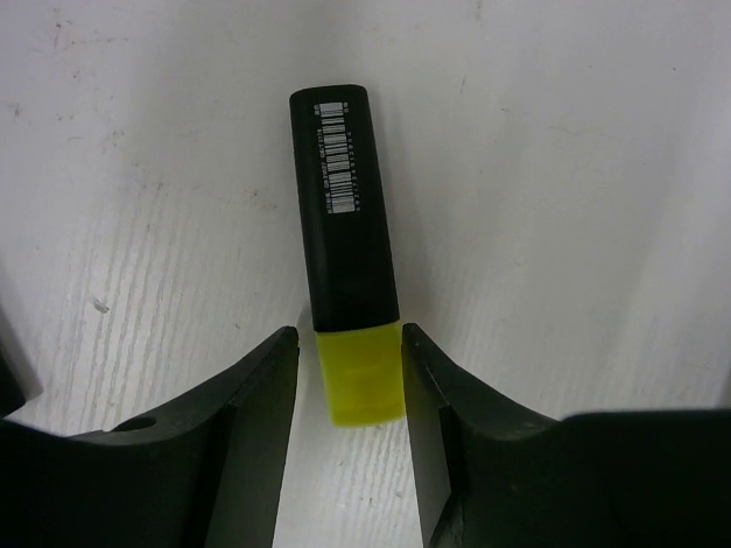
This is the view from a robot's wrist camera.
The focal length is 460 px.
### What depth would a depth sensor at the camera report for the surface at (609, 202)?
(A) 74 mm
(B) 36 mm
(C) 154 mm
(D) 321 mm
C

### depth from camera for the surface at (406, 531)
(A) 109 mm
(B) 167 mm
B

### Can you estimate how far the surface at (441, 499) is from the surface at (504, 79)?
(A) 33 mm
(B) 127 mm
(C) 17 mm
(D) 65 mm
B

